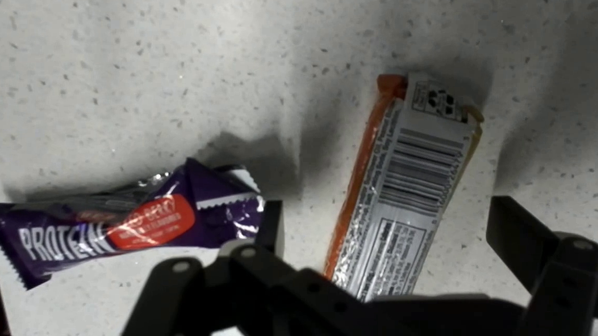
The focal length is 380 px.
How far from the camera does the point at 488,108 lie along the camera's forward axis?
160 millimetres

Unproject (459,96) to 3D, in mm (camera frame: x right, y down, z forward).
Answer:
(66, -29, 153)

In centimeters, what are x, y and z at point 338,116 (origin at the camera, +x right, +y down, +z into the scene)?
(1.8, -2.3, 17.0)

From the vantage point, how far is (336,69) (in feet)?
0.537

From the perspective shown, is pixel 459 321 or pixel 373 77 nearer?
pixel 459 321

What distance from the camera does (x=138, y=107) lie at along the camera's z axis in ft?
0.593

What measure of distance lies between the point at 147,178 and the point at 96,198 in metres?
0.025

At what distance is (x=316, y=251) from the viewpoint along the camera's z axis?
0.194m

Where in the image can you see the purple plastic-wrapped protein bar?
[134,226]

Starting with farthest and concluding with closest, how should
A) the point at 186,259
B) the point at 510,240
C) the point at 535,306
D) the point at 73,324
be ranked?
the point at 73,324
the point at 510,240
the point at 186,259
the point at 535,306

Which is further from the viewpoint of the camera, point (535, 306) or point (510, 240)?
point (510, 240)

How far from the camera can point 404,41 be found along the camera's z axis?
0.513ft

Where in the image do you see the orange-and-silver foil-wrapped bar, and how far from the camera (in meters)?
(405, 190), 0.150 meters

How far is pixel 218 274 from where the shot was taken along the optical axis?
11.4 cm

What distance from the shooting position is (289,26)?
16.1 centimetres

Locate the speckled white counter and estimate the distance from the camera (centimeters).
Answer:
(186, 45), 16.9 centimeters

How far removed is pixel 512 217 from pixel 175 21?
15.8 cm

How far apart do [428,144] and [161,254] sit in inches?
5.84

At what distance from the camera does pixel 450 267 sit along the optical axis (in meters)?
0.187

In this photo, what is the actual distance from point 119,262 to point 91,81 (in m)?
0.097
